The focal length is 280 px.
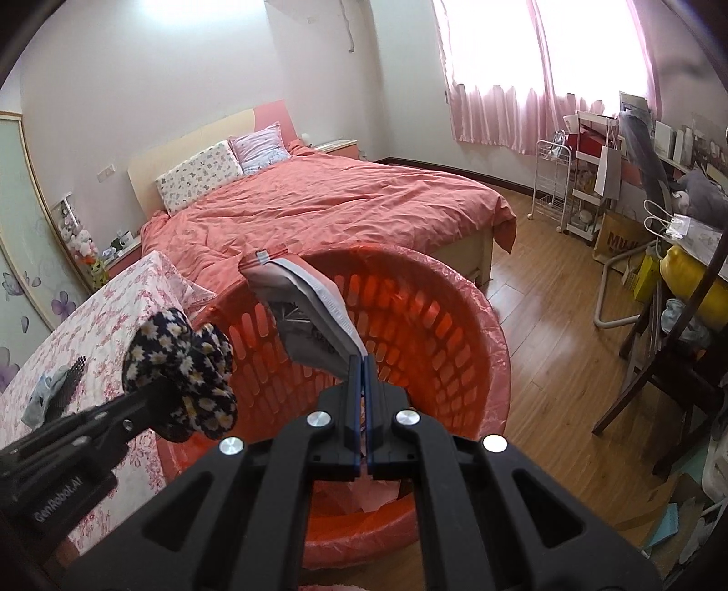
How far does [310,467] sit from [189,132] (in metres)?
2.620

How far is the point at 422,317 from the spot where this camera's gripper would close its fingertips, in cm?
15.9

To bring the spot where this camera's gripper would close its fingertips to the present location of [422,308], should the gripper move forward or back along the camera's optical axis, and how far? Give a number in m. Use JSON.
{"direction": "forward", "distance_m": 0.143}

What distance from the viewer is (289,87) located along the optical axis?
79.40 inches

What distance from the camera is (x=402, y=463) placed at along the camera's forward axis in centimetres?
6.5

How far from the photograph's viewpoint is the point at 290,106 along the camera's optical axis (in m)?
2.129

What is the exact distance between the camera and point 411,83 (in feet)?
6.997

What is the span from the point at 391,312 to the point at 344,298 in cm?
5.6

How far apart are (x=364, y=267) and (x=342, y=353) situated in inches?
6.88

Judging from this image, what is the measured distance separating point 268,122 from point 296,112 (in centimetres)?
35.5

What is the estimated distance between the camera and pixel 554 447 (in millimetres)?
632

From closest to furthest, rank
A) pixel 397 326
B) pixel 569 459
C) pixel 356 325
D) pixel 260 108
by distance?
pixel 397 326 < pixel 356 325 < pixel 569 459 < pixel 260 108

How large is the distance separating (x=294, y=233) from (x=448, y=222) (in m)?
0.516

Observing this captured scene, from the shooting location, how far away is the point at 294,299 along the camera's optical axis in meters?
0.119

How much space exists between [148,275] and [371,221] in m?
0.653

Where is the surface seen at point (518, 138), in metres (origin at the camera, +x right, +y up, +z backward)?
(1.175, 1.194, -1.612)

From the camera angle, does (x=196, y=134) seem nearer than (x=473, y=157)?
Yes

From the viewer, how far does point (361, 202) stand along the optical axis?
1.007 meters

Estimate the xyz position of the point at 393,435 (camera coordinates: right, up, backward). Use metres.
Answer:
(0.009, -0.040, -0.075)

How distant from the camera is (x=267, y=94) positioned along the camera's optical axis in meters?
1.946

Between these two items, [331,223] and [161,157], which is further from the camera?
[161,157]

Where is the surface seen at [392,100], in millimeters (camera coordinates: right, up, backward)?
(322, 2106, -2451)

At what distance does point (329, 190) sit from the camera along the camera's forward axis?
1222 millimetres

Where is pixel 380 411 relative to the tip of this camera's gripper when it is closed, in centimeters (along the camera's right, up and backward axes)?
(0.5, 0.0, 4.4)

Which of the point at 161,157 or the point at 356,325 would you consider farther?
the point at 161,157

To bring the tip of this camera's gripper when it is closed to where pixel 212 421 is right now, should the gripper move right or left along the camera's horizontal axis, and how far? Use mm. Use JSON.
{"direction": "left", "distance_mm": 73}

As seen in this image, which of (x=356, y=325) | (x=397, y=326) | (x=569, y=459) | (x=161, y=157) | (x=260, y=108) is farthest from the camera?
(x=260, y=108)
